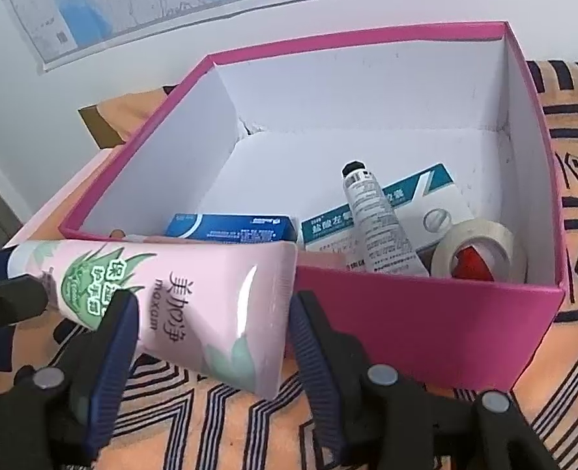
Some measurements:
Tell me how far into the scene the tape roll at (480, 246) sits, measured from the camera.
0.236 m.
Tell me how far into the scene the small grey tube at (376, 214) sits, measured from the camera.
0.250 m.
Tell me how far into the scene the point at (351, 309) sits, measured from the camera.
0.174 m.
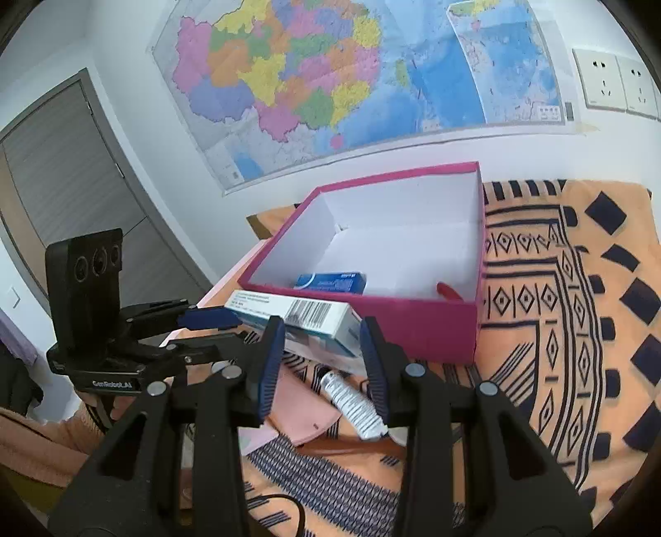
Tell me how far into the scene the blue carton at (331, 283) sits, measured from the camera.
0.361 m.
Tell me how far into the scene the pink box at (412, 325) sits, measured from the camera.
0.202 m.
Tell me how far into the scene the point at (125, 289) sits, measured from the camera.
1.100 m.
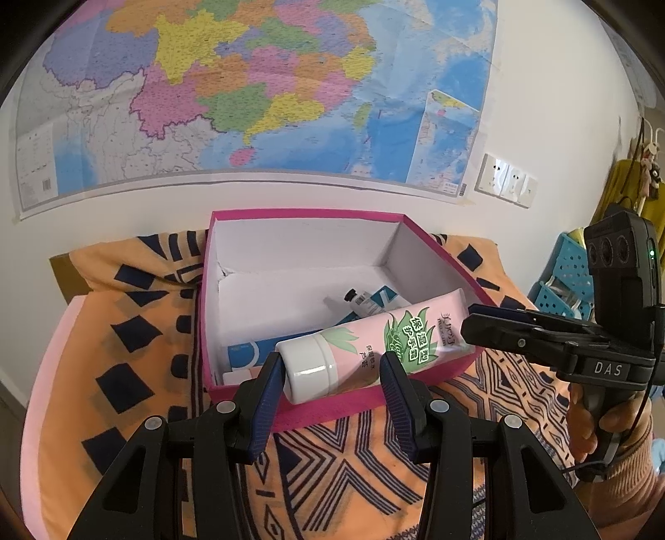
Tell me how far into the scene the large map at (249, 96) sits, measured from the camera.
0.257 m.
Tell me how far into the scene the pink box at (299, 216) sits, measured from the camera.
0.333 m.
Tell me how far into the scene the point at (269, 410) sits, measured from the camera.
0.087 m.
